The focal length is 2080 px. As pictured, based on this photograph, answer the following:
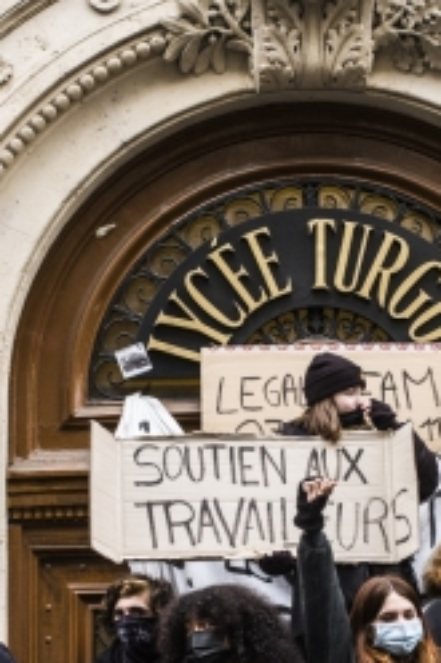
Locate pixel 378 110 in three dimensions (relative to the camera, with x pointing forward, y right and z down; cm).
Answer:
(1049, 79, -109)

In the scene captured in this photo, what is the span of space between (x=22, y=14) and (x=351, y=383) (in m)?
2.90

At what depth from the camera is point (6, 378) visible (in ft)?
32.2

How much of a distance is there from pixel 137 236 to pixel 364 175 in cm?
117

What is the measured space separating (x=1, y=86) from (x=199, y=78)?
980 millimetres

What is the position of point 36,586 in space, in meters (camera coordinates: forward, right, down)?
(9.73, -0.87, 1.19)

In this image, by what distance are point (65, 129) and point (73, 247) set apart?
0.57 m

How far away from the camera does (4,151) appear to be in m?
10.00

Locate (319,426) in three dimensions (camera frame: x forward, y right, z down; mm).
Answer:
(8241, 391, 375)

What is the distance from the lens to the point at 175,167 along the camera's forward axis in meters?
10.5

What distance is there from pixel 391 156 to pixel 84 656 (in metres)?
2.94

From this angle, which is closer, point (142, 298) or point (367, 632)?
point (367, 632)

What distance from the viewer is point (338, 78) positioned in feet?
33.5

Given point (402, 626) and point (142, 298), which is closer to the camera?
point (402, 626)

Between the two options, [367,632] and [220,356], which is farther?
[220,356]

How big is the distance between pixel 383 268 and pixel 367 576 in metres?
2.34

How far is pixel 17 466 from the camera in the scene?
9.81 metres

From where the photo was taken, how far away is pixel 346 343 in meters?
9.82

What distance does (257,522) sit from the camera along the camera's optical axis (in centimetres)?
818

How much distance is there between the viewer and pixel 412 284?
10.1 metres

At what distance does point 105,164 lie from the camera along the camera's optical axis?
402 inches
